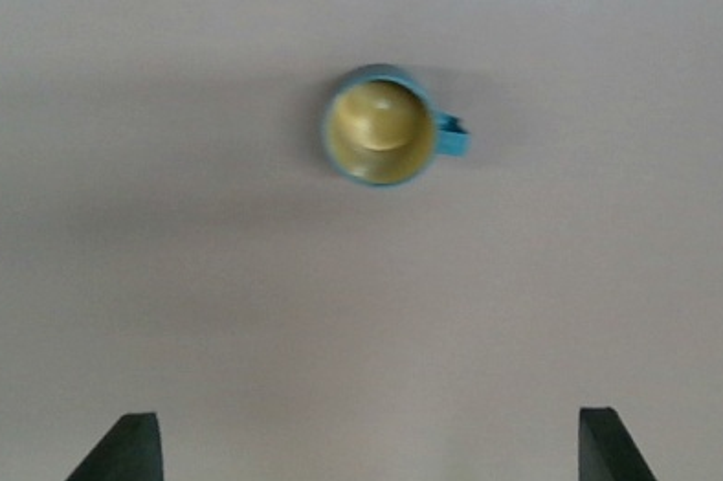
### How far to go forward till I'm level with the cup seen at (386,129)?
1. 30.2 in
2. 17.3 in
2.

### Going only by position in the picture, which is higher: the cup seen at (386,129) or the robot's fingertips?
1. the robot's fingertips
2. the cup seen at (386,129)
2.

